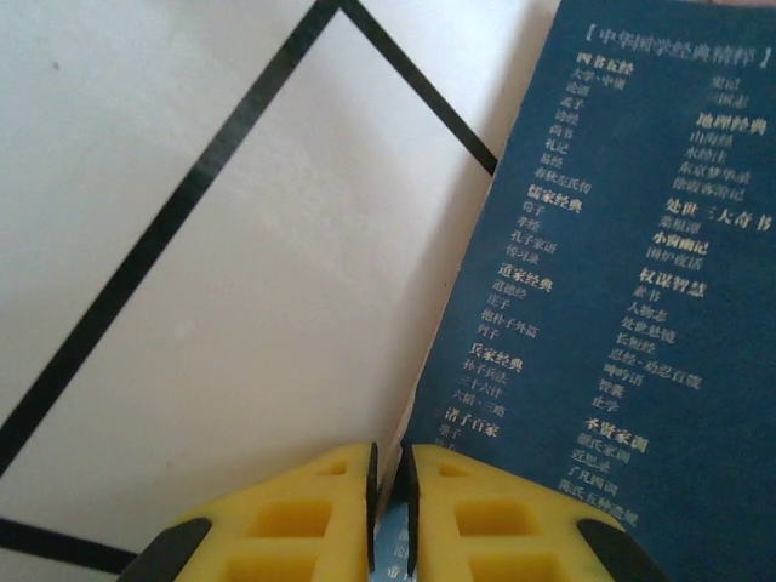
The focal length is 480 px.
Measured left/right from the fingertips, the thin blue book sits 3.8 cm right.
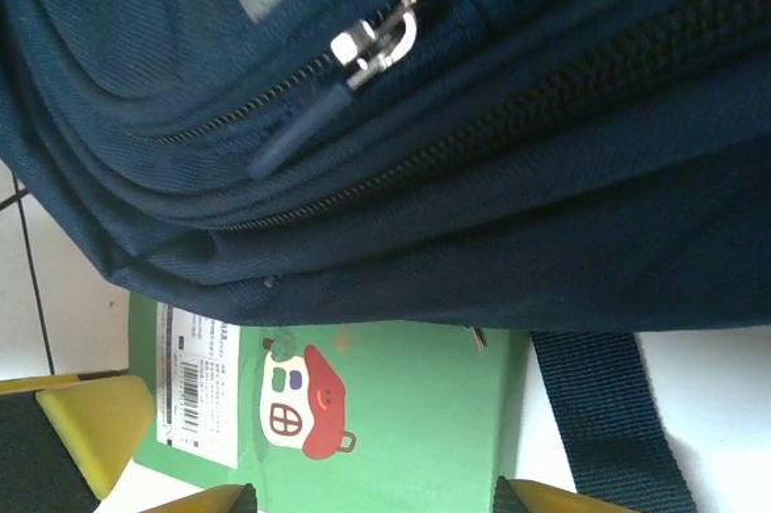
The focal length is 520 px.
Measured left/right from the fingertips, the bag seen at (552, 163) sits 2.5 cm right.
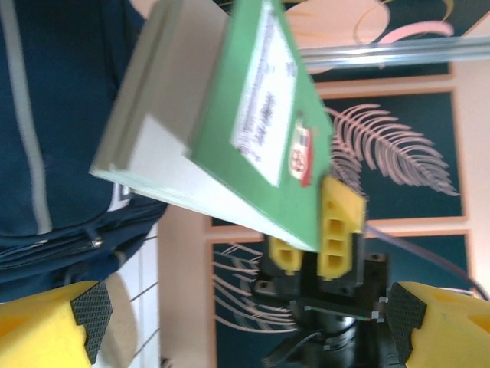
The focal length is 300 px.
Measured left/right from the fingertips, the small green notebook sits 0.6 cm right.
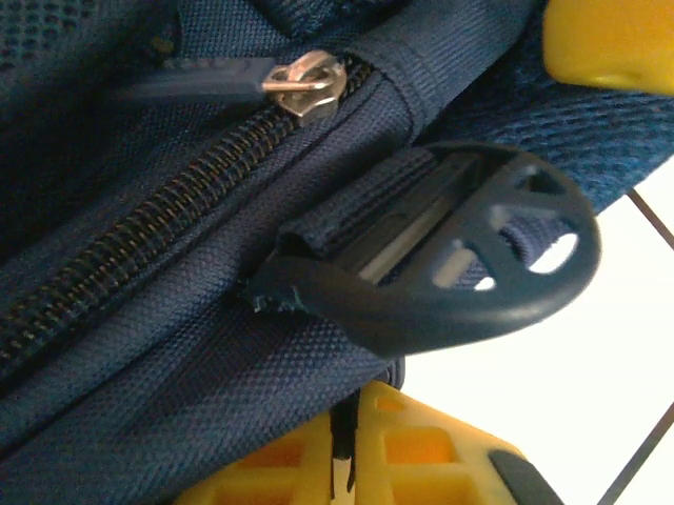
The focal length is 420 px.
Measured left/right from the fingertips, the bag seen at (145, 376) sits 2.5 cm left.
